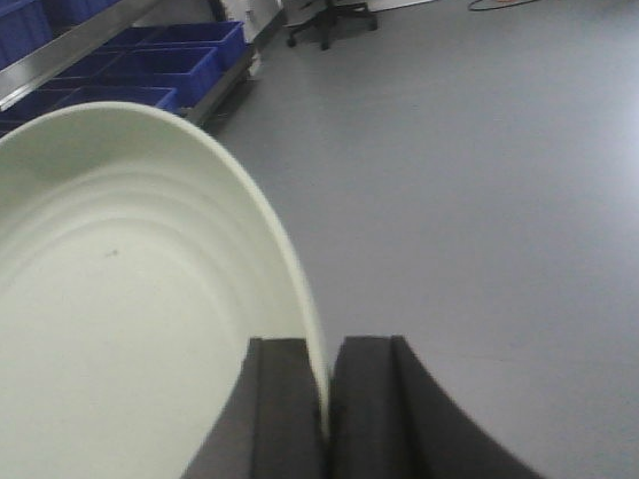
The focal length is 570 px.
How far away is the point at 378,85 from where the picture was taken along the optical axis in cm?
287.7

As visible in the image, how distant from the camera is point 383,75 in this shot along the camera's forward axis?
116.78 inches

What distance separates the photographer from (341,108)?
2795 millimetres

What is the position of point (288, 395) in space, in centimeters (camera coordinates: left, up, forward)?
(0.5, -2.6, 9.7)

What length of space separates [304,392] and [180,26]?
3402mm

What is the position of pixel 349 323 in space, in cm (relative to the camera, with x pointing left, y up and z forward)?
(-8.1, -23.0, 155.2)

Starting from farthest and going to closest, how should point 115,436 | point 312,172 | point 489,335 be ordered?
1. point 312,172
2. point 489,335
3. point 115,436

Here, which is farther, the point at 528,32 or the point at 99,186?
the point at 528,32

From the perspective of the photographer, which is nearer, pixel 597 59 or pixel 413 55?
pixel 597 59

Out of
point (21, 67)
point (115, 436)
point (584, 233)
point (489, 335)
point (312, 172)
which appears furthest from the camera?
point (312, 172)

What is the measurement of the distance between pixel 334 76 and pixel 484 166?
148.3 cm

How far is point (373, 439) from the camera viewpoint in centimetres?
8.9

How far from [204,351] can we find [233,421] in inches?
2.88

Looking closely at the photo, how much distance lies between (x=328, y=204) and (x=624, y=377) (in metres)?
1.163

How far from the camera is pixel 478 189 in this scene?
6.121 feet

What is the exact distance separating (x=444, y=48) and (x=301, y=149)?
41.97 inches

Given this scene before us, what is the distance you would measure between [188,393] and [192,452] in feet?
0.050

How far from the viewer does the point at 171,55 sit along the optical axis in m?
2.870

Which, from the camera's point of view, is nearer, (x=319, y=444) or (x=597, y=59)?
(x=319, y=444)

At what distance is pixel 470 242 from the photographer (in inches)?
65.70

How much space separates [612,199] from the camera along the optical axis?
1.623 m

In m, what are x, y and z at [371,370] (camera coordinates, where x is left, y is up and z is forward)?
(-0.009, -0.024, 0.104)

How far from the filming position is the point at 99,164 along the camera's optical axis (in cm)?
18.8
